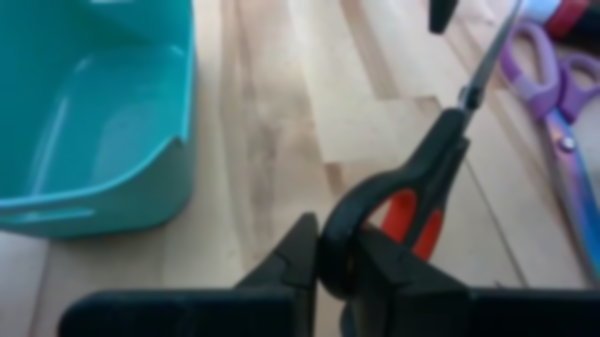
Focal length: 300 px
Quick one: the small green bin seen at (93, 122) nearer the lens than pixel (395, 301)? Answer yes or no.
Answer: no
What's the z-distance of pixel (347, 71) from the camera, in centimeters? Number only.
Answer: 21.7
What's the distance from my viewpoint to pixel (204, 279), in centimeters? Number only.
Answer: 14.3
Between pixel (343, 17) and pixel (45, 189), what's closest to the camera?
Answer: pixel (45, 189)
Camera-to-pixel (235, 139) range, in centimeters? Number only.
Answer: 18.4
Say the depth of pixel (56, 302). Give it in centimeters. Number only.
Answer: 13.6
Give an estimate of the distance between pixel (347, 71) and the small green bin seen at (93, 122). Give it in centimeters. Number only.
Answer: 16.8
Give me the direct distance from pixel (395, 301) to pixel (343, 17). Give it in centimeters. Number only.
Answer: 24.4
